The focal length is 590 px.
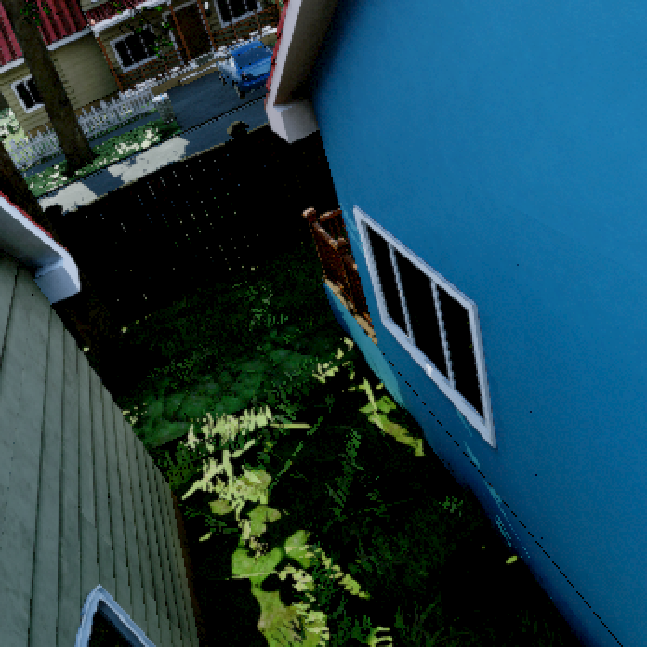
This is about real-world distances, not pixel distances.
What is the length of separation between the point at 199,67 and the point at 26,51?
884 centimetres

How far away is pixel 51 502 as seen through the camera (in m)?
3.41

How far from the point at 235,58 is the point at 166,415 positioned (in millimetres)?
17596

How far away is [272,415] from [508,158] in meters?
5.63

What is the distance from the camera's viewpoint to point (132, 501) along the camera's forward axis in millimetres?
5144

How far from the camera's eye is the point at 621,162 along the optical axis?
7.59ft

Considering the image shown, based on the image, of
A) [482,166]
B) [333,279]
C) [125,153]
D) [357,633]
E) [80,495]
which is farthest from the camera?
[125,153]

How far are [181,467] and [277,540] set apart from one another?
1954 millimetres

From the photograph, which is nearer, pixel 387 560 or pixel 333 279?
pixel 387 560

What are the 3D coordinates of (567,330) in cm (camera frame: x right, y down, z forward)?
(116, 4, 313)

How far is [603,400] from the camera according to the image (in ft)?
10.2

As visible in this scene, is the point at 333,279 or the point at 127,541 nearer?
the point at 127,541

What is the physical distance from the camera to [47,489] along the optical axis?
344 centimetres

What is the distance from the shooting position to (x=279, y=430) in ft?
25.2

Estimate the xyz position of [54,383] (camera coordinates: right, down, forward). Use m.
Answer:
(-2.13, 0.48, 4.42)

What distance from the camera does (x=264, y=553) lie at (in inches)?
250

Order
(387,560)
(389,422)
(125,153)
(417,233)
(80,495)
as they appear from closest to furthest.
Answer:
1. (80,495)
2. (417,233)
3. (387,560)
4. (389,422)
5. (125,153)

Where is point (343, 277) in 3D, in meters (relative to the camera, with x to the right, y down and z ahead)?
(0.19, -0.58, 7.96)

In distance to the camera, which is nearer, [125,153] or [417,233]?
[417,233]

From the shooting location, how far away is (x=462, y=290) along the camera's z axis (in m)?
4.16

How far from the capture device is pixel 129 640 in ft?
12.3

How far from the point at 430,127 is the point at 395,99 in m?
0.42

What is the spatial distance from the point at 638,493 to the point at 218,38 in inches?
1146
